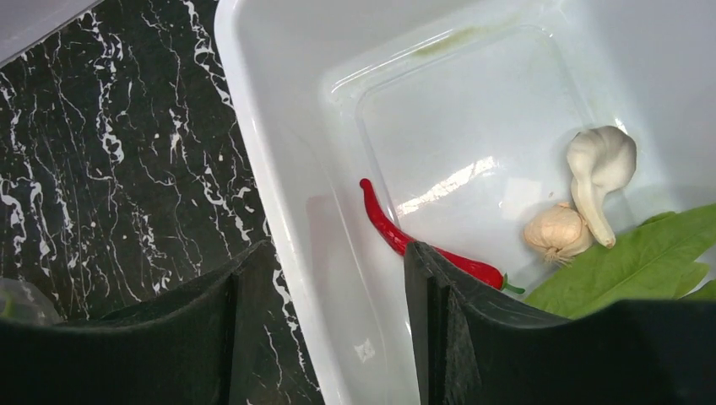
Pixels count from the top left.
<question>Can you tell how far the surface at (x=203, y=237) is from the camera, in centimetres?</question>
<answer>roughly 40.6 centimetres</answer>
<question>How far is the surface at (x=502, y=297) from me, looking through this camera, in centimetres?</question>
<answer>roughly 9.1 centimetres</answer>
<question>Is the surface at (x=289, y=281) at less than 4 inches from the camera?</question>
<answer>no</answer>
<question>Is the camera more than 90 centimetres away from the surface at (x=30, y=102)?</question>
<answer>no</answer>
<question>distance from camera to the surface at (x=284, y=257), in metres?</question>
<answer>roughly 0.232 metres</answer>
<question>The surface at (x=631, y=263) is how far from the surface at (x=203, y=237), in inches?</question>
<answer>roughly 15.7 inches</answer>
